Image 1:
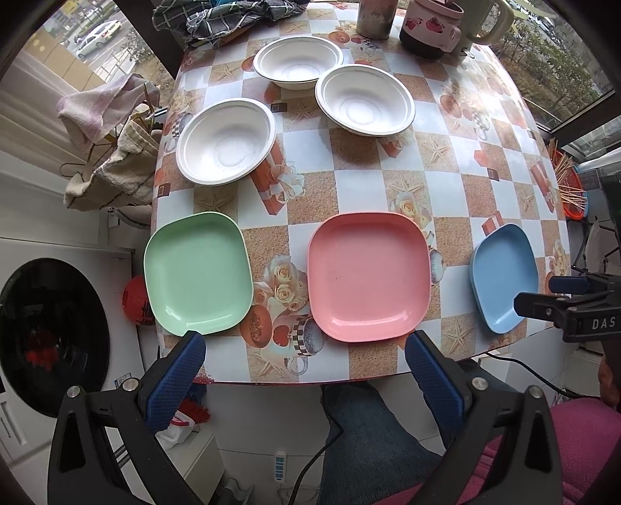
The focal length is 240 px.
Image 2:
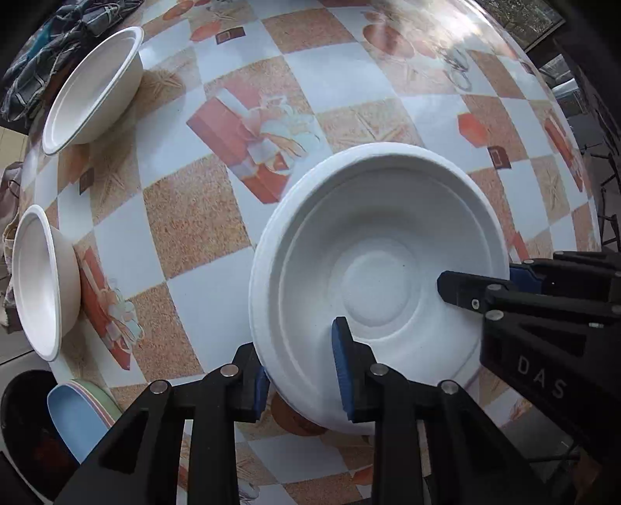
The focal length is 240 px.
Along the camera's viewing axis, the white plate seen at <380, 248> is 5.1 inches out.
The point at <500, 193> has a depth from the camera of 5.1 inches.
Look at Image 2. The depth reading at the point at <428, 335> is 4.8 inches.
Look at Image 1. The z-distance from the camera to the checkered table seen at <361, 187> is 11.0 inches.
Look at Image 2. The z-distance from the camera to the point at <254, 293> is 3.3 inches.
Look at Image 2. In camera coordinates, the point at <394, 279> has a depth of 5.1 inches.
